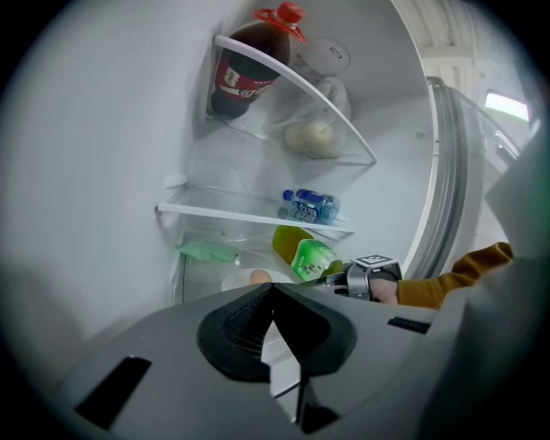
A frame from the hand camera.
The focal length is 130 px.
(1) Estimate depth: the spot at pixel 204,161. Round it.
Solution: 34cm
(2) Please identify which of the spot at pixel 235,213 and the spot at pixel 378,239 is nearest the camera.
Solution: the spot at pixel 235,213
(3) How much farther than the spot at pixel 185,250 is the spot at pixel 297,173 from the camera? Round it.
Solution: 23cm
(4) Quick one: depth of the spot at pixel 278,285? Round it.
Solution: 10cm
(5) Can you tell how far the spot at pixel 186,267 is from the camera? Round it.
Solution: 28cm
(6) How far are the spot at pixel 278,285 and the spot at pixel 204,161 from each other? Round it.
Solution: 39cm
